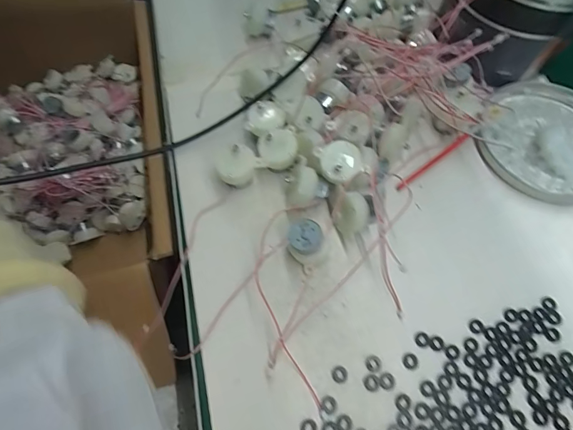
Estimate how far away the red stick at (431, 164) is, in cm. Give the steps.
Edges: (396, 190), (467, 134)
True span ≈ 7.9 cm
Apparent span = sqrt((467 - 396)^2 + (190 - 134)^2) = 90 px
Focal length ≈ 350 px
Depth = focal length * true span / apparent span = 350 * 7.9 / 90 = 30.7 cm
